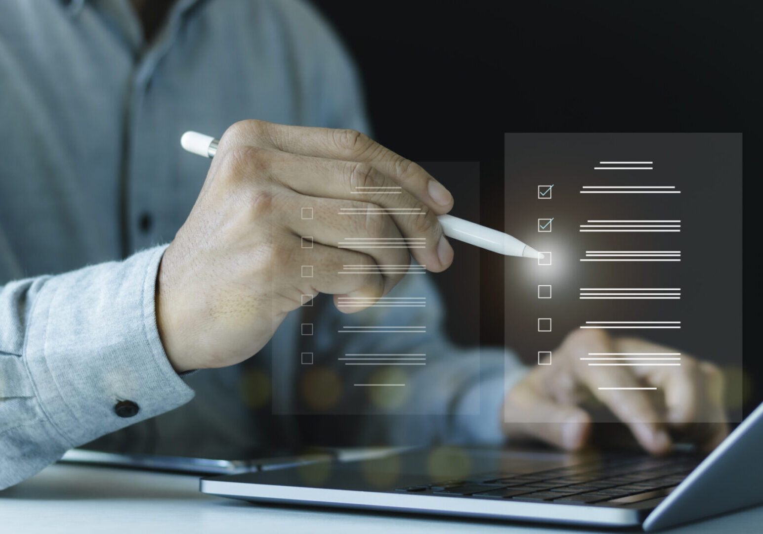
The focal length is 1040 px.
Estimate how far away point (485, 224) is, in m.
0.469
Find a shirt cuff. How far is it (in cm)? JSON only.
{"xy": [100, 349], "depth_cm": 46.9}
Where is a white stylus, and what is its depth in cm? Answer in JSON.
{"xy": [448, 223], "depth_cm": 46.8}
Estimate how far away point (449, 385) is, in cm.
50.0
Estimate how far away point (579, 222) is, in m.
0.488
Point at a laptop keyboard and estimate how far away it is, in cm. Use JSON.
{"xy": [572, 482], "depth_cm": 41.7}
